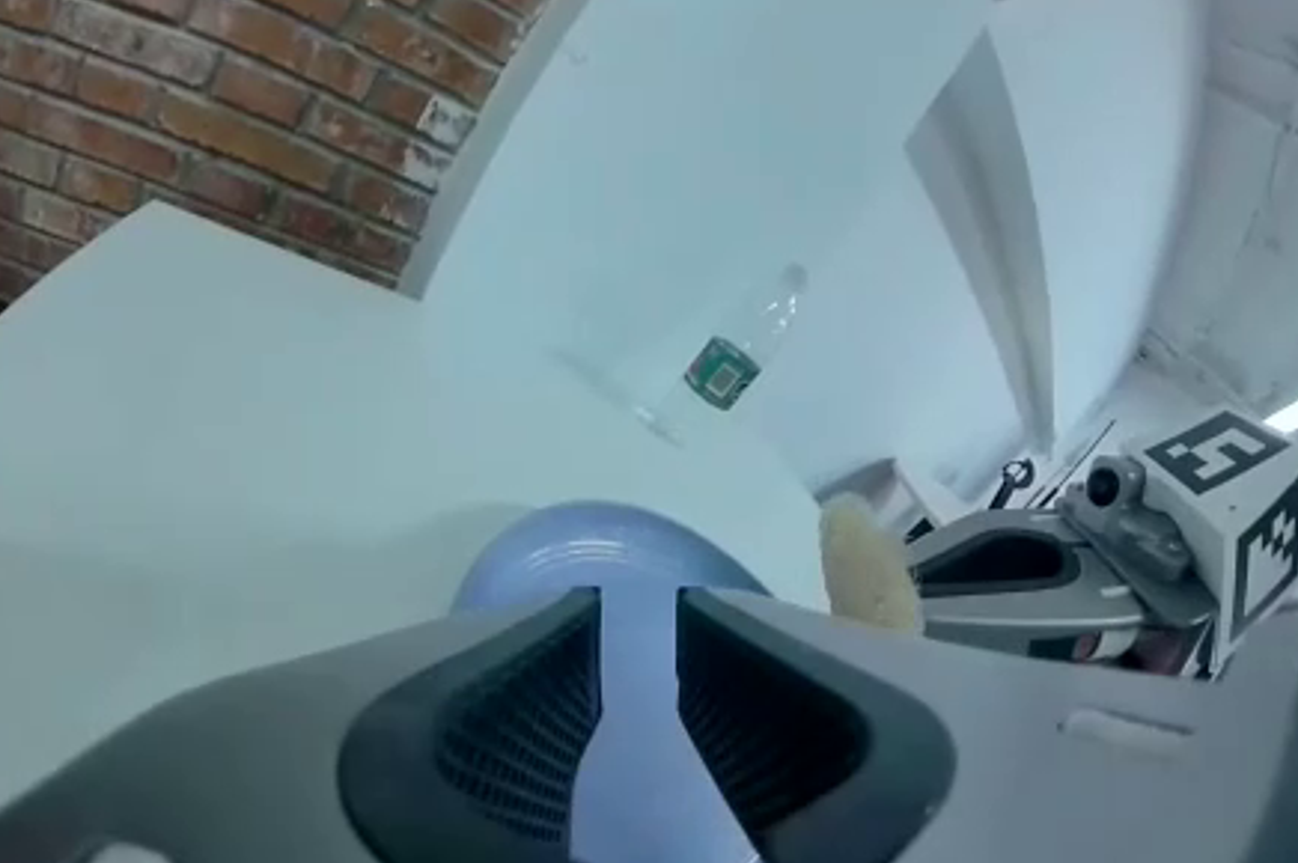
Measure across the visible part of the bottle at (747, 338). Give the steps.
Physical size: about 22.0 cm
Edge pixels: (671, 435), (803, 270)
Size in the image = sqrt((803 - 671)^2 + (435 - 270)^2) = 211 px
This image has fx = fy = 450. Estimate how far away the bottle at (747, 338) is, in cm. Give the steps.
Distance from the camera = focal length * physical size / size in the image = 450 * 22.0 / 211 = 46.9 cm
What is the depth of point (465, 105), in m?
0.473
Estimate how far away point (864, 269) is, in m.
0.912
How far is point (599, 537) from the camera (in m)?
0.274
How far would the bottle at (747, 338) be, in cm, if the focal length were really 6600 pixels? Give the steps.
Distance from the camera = focal length * physical size / size in the image = 6600 * 22.0 / 211 = 688.2 cm
